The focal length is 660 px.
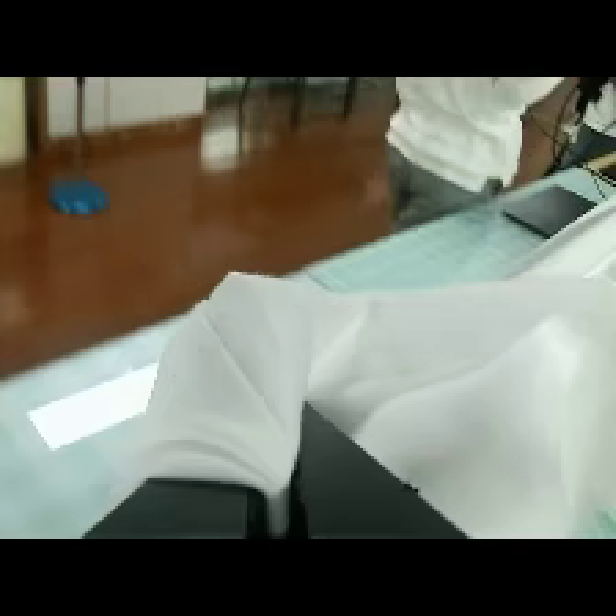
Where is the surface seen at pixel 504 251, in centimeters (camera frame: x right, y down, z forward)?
(46.3, -14.3, 140.6)

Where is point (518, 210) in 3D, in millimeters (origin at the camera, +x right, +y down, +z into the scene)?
(534, -251, 1526)

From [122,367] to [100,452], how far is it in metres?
0.152

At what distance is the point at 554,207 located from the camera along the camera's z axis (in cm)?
157.7

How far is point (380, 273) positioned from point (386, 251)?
0.083m

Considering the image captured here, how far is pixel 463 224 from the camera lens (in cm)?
146.3

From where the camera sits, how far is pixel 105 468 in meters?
0.809

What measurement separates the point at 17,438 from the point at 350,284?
0.630 meters

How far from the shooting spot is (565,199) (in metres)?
1.624

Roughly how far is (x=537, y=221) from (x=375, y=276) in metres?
0.503

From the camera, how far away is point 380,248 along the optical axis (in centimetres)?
131.8

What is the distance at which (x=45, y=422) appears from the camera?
0.841m

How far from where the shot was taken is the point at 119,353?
0.961 metres

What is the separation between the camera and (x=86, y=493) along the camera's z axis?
2.551ft

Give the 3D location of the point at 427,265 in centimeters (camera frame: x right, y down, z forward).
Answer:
(27.7, -10.5, 130.5)

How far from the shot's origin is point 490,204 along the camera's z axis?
1547 mm

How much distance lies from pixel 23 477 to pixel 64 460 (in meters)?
0.050

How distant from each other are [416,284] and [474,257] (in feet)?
0.639
